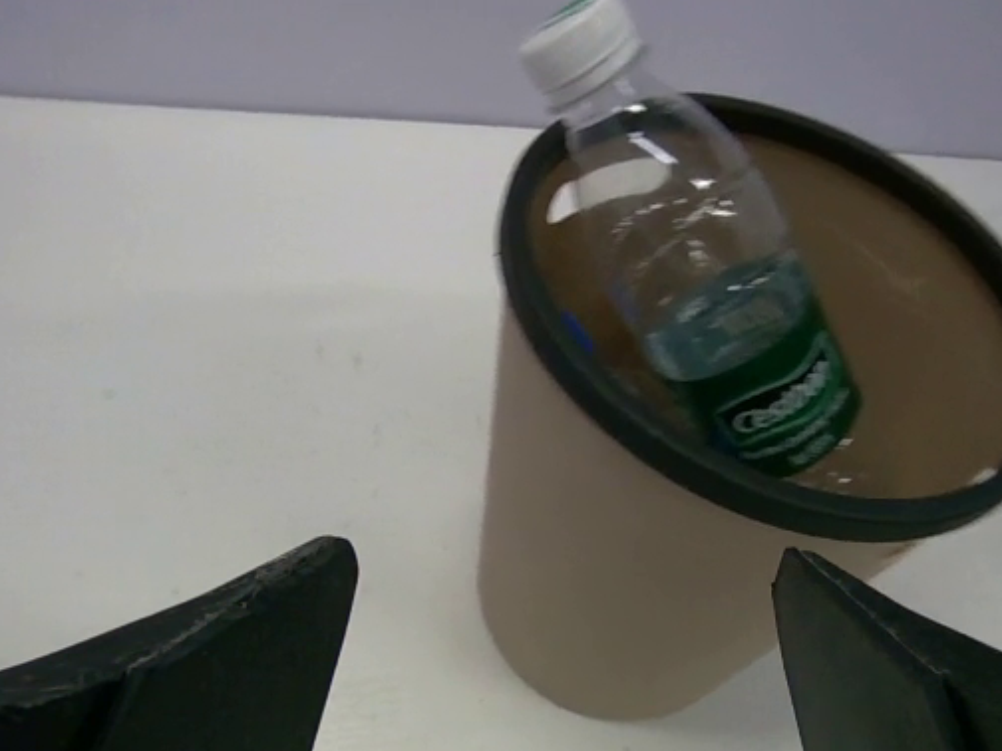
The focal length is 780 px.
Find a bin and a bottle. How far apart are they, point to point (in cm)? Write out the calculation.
Bin: pixel (635, 545), depth ≈ 24.7 cm
Bottle: pixel (704, 277), depth ≈ 24.5 cm
Gap in the image plane ≈ 8.7 cm
Depth gap = 24.7 − 24.5 = 0.2 cm
Total distance = √(gap in the image plane² + depth gap²) = √(8.7² + 0.2²) = 8.7 cm
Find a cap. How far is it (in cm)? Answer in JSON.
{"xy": [585, 44], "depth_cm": 21.2}
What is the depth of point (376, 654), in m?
0.401
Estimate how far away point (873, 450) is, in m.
0.329
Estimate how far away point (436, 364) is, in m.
0.514
